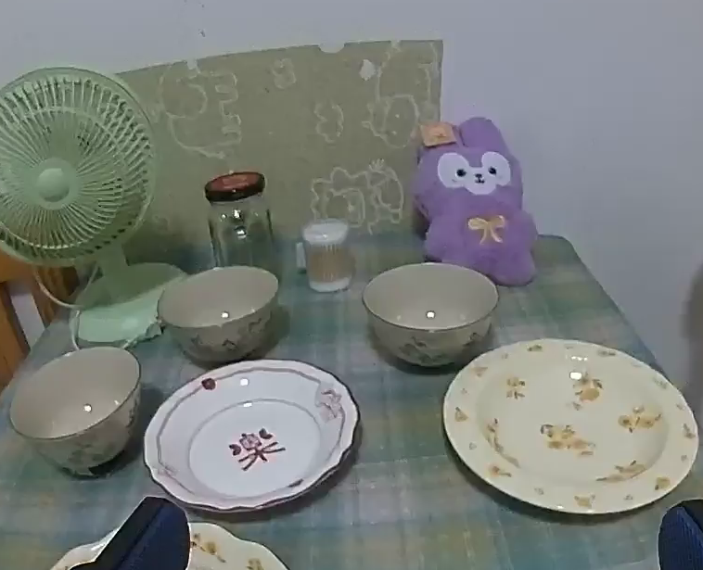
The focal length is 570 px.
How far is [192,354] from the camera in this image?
0.544 m

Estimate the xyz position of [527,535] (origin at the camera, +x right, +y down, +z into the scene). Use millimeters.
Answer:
(119, 172, 352)

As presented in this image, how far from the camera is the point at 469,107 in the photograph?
0.719 meters

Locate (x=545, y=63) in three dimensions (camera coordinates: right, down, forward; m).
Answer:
(0.247, -0.299, 0.686)

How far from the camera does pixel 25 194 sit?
19.59 inches

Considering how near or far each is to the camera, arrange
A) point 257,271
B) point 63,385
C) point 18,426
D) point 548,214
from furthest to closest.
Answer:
point 548,214 → point 257,271 → point 63,385 → point 18,426

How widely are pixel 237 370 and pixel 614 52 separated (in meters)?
0.624

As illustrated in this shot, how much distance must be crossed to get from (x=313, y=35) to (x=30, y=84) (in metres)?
0.352

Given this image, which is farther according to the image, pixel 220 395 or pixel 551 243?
pixel 551 243

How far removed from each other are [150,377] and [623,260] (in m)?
0.695

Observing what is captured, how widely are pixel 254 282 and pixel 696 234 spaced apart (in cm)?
68.7

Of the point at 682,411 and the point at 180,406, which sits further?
the point at 180,406

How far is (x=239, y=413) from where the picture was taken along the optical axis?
48.7 centimetres

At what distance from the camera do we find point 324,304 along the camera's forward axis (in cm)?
66.3

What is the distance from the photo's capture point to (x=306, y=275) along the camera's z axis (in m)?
0.695

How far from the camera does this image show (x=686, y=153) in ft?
2.409

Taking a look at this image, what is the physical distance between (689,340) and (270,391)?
783 millimetres

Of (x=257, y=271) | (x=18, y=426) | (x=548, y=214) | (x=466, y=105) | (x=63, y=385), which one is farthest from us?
(x=548, y=214)

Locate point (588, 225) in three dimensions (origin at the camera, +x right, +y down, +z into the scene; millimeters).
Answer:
(348, -93, 794)

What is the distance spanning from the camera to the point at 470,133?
0.698m

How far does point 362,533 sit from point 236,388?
18.8 centimetres

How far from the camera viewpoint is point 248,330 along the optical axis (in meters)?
0.528

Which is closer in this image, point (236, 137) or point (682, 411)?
point (682, 411)
